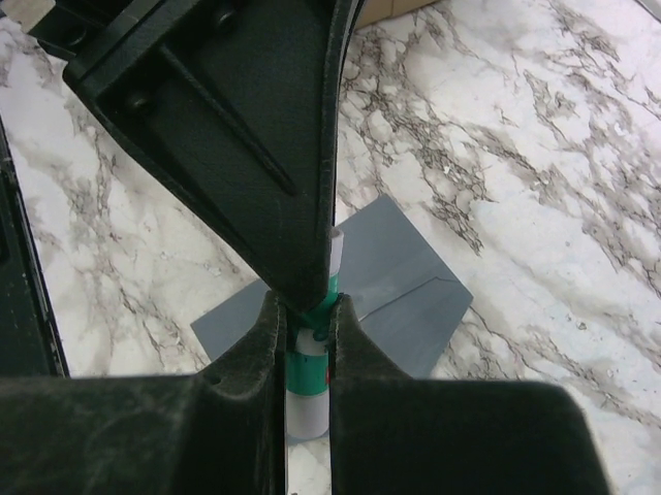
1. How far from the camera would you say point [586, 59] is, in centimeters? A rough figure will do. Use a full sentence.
In camera coordinates, point [586, 59] has a depth of 44 centimeters.
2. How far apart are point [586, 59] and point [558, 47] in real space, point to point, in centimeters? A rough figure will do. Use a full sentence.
Measured point to point, point [586, 59] and point [558, 47] are 3 centimeters apart.
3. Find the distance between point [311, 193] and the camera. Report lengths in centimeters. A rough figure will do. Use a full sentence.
Measured from the camera, point [311, 193] is 11 centimeters away.
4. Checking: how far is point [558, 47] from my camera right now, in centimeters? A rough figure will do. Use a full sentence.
From the viewpoint of this photo, point [558, 47] is 44 centimeters away.
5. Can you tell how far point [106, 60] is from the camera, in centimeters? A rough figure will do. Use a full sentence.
In this image, the depth of point [106, 60] is roughly 9 centimeters.
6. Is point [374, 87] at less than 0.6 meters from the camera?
Yep
